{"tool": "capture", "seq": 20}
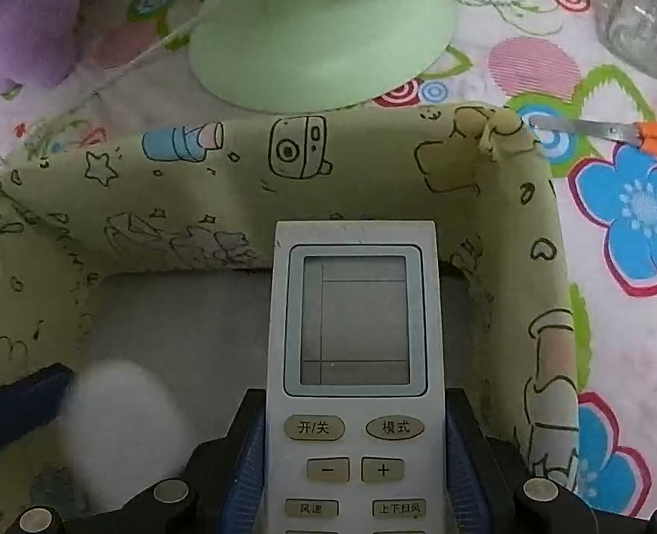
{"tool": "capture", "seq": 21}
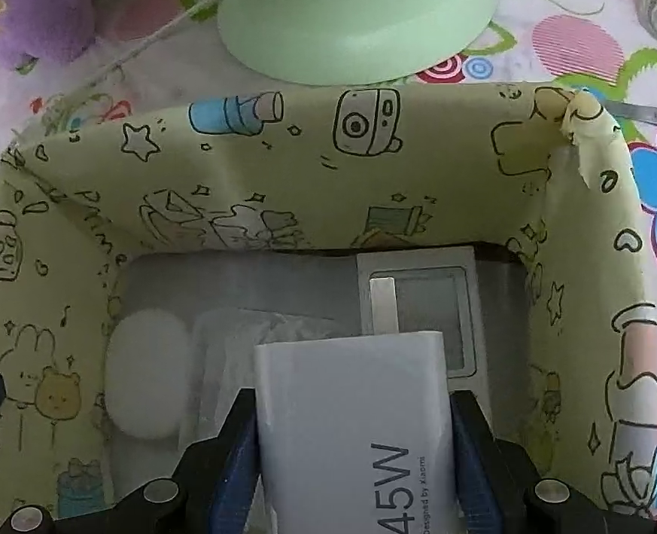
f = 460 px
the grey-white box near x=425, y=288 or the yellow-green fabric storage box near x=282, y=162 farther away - the grey-white box
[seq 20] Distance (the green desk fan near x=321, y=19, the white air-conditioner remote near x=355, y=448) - 23.1 cm
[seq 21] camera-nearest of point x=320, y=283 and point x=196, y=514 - point x=196, y=514
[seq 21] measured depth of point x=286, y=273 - 19.2 cm
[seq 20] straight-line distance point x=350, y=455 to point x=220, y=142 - 8.8 cm
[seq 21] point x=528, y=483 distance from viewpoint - 7.7 cm
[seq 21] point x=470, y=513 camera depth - 8.4 cm
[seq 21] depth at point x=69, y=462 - 15.1 cm
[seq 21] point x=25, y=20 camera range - 24.2 cm
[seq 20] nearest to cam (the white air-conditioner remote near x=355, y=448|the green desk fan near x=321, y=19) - the white air-conditioner remote
